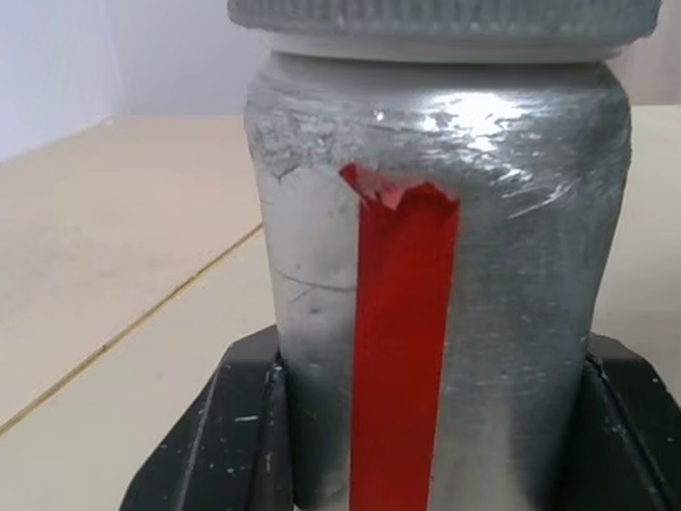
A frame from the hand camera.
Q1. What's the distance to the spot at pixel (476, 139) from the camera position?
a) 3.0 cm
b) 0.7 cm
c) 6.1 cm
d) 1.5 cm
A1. c)

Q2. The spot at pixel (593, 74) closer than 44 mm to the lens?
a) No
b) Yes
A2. a)

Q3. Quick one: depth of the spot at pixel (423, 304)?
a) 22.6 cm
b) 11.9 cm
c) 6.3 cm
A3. c)

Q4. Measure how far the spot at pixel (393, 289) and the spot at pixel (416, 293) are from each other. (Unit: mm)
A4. 2 mm

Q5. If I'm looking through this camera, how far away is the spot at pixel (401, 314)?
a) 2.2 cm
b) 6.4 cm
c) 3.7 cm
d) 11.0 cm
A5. b)

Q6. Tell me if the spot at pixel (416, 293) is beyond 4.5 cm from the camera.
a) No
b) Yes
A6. b)

